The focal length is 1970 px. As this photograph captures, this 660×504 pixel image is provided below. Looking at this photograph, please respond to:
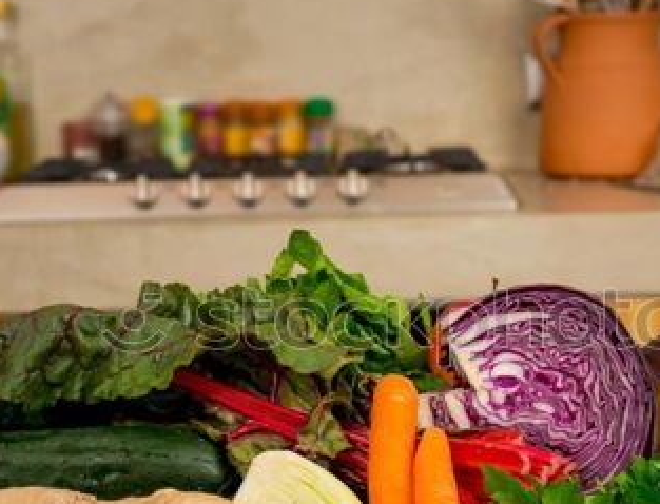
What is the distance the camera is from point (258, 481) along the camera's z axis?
117 cm

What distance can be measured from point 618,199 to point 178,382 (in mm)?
1780

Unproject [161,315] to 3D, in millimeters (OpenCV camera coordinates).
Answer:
(-111, 42, 1299)

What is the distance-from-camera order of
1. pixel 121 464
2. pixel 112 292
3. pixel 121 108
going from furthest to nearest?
pixel 121 108 > pixel 112 292 > pixel 121 464

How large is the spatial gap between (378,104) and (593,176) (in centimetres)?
44

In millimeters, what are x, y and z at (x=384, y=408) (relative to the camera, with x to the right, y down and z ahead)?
(33, 95, 1195)

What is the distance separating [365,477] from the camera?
48.5 inches

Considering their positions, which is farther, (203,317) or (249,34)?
(249,34)

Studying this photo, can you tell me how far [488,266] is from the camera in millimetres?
2834

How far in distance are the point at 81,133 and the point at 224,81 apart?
266mm

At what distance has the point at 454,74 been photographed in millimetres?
3459

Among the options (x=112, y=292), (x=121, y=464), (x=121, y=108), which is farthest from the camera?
(x=121, y=108)

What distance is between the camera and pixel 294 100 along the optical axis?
3.46 meters

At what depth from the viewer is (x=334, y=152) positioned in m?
3.36

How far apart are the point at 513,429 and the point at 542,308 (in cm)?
9

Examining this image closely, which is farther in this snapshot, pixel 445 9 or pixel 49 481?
pixel 445 9

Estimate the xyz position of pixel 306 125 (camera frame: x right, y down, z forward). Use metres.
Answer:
(-0.04, -0.22, 3.45)

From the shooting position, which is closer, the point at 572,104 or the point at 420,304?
the point at 420,304

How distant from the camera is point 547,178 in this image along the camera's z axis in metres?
3.32

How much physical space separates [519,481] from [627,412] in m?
0.12

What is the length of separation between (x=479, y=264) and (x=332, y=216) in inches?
8.9

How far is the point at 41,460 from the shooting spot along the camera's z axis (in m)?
1.25

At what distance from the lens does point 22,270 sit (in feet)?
9.35
